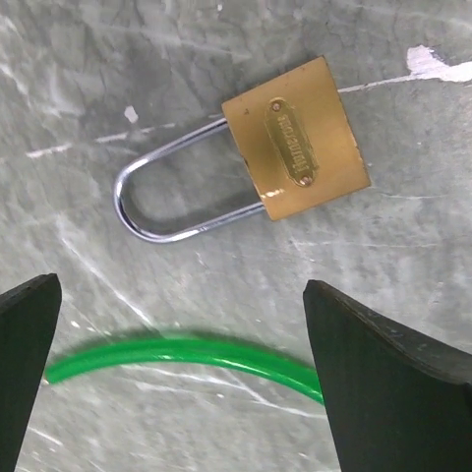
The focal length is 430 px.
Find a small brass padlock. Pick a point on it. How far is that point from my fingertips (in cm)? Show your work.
Where the fingertips would meet: at (182, 288), depth ~ 14.9 cm
Small brass padlock: at (285, 118), depth ~ 17.3 cm
Forward = object depth - fingertip depth = 17.3 - 14.9 = 2.4 cm
Right of the fingertips ~ 4.1 cm
Down from the fingertips ~ -6.6 cm
Straight-line distance = sqrt(forward**2 + right**2 + down**2) = sqrt(2.4**2 + 4.1**2 + (-6.6)**2) = 8.1 cm
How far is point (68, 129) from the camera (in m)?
0.210
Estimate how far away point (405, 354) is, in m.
0.083
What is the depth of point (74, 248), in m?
0.234
